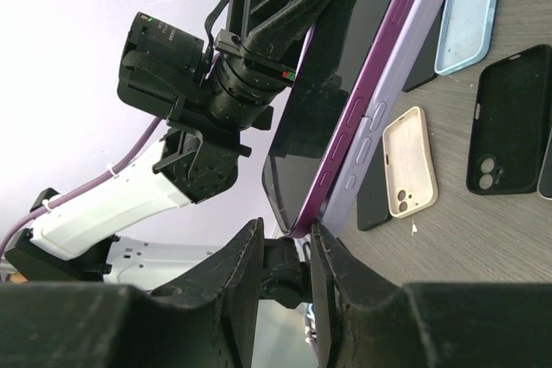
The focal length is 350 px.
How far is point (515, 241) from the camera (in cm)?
31.9
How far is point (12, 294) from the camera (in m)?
0.033
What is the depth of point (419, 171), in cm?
45.2
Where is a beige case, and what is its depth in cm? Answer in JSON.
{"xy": [410, 176], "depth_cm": 46.4}
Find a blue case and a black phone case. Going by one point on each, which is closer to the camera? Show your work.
Blue case: pixel (467, 24), depth ≈ 43.9 cm
Black phone case: pixel (511, 115), depth ≈ 35.2 cm
Compare the depths: 35.2 < 43.9
Closer: black phone case
